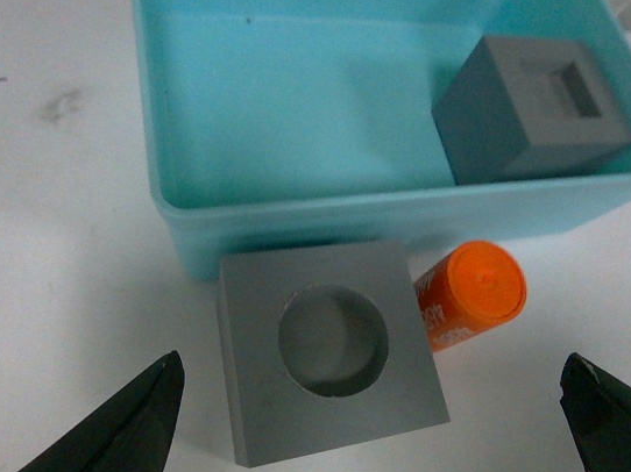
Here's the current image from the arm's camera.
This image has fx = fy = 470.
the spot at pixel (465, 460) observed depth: 0.270 m
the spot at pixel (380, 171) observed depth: 0.348 m
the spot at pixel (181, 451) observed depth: 0.240 m
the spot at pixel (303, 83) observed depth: 0.367 m
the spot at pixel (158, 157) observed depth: 0.203 m
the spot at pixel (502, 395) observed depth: 0.293 m
